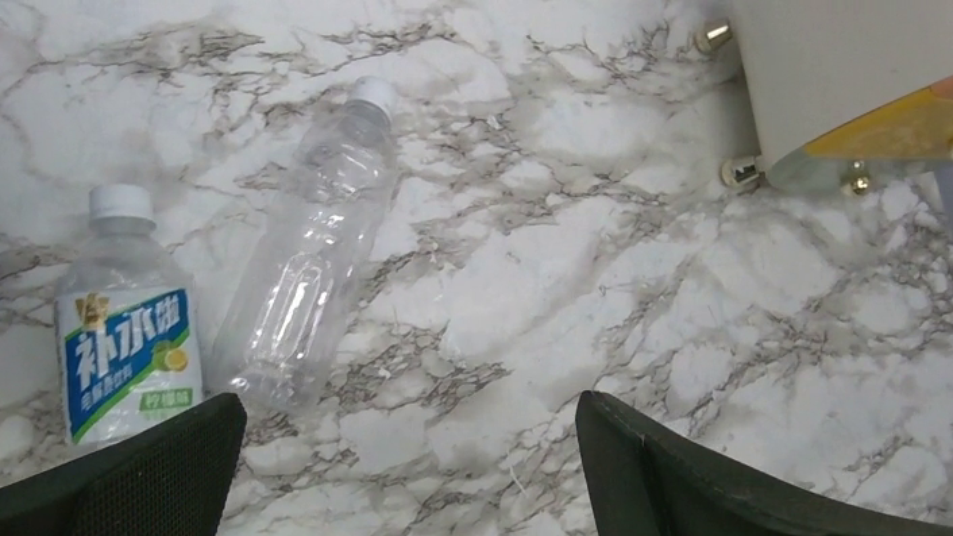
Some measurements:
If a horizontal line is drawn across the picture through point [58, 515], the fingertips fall above it.
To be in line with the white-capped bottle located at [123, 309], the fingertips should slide 14 cm to the left.
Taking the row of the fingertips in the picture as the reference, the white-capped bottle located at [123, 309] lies above it.
